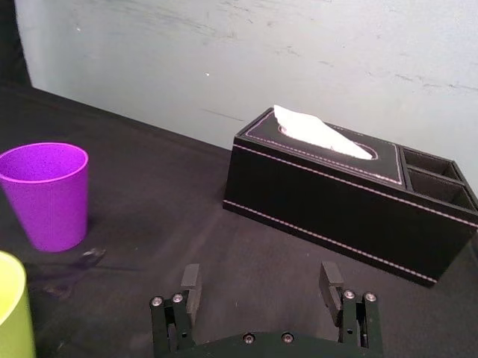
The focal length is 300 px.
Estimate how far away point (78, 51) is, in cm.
82.4
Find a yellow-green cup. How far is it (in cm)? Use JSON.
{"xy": [17, 342], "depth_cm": 14.2}
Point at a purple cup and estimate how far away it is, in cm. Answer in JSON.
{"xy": [54, 208], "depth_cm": 22.8}
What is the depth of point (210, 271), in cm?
27.1
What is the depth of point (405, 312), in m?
0.269
